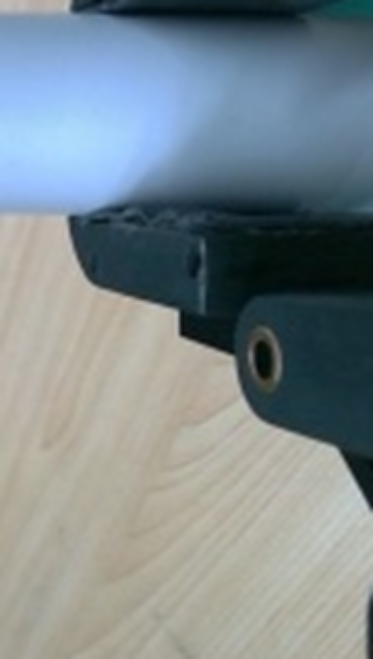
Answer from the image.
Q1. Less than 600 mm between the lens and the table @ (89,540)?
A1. Yes

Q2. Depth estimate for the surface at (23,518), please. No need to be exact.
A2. 377 mm

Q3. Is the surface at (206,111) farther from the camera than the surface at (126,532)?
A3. No

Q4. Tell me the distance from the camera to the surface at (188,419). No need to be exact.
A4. 290 mm

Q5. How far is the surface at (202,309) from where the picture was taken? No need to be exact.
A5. 76 mm

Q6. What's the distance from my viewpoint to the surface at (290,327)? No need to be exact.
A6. 69 mm

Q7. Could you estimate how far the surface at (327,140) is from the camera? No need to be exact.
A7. 91 mm

